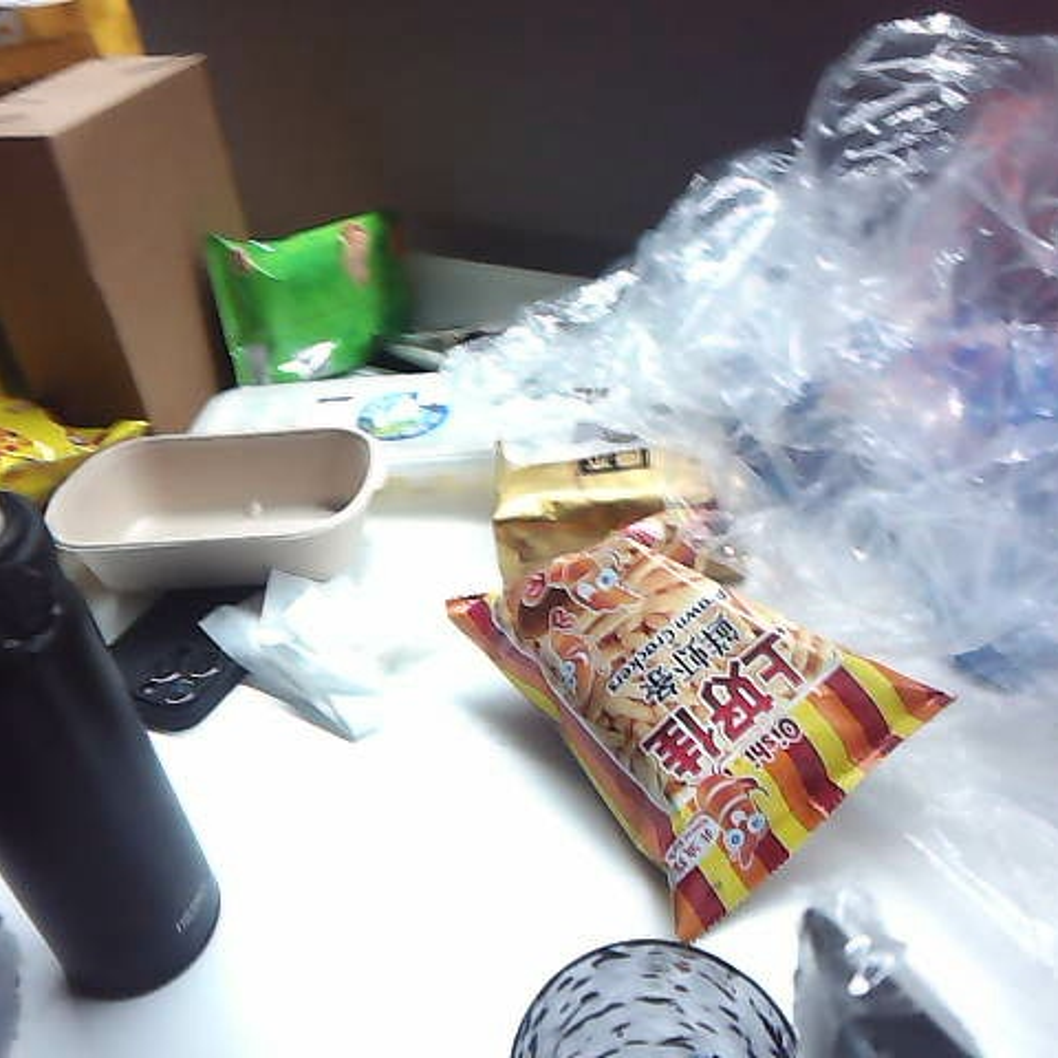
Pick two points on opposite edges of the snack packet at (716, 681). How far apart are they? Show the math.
Real size ~ 14.3 cm
Edge pixels: (612, 535), (819, 824)
Size in pixels = sqrt((819 - 612)**2 + (824 - 535)**2) = 355 px
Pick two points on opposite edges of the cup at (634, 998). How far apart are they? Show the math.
Real size ~ 6.2 cm
Edge pixels: (536, 998), (768, 998)
Size in pixels = 768 - 536 = 232 px
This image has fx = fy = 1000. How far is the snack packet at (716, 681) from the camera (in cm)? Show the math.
Depth = focal length * real size / size in pixels = 1000 * 14.3 / 355 = 40.3 cm
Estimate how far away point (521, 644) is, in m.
0.45
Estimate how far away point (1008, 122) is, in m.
0.42
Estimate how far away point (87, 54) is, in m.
0.70
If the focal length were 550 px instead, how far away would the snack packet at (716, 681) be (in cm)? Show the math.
Depth = focal length * real size / size in pixels = 550 * 14.3 / 355 = 22.2 cm
